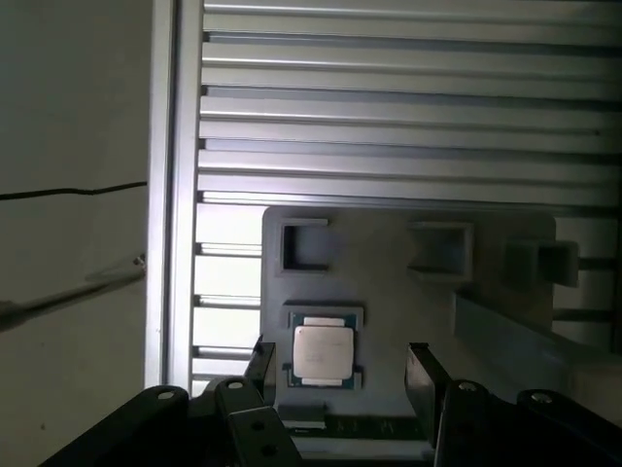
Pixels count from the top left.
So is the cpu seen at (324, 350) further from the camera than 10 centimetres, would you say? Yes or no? Yes
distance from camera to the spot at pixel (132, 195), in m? The spot at pixel (132, 195) sits about 1.119 metres away.
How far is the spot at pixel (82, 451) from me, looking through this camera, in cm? 7.7 centimetres.
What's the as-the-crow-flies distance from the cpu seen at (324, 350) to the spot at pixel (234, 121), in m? The distance is about 0.181 metres.
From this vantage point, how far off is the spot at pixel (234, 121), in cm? About 28.8 centimetres from the camera.
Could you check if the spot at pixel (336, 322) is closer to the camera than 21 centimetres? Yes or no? No
